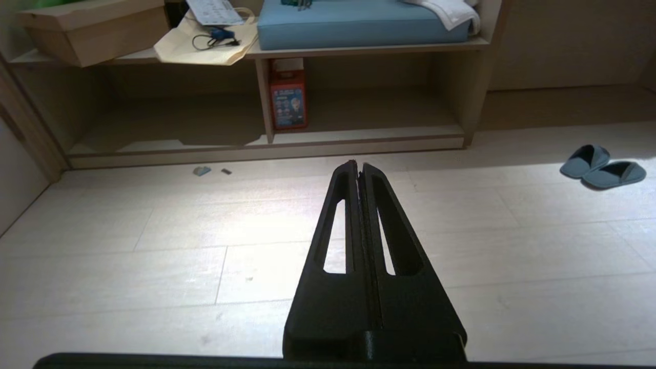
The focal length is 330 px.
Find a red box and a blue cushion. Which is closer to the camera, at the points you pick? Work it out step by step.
Red box: pixel (288, 81), depth ≈ 128.7 cm
Blue cushion: pixel (342, 23), depth ≈ 106.1 cm
Depths: 106.1 < 128.7
Closer to the camera: blue cushion
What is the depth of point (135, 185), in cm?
122.9
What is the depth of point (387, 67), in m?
1.62
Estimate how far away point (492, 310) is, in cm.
83.1
